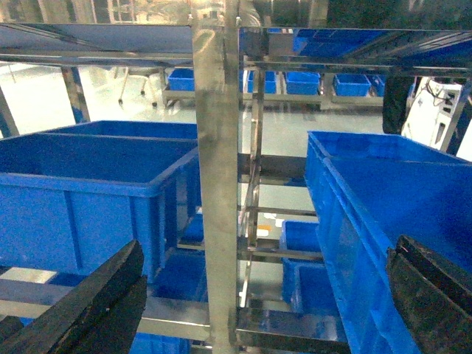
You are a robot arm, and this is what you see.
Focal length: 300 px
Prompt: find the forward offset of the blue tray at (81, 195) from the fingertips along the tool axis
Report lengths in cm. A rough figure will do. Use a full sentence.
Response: Measured along the approach axis, the fingertips are short of the blue tray at (81, 195) by 29 cm.

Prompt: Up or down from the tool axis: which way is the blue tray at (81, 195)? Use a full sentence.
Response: In the gripper's frame, pointing straight at the blue tray at (81, 195) requires the gripper to move down.

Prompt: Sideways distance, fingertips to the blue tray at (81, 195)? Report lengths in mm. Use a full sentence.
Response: The TCP must translate sideways to align with the blue tray at (81, 195), by 242 mm to the left.

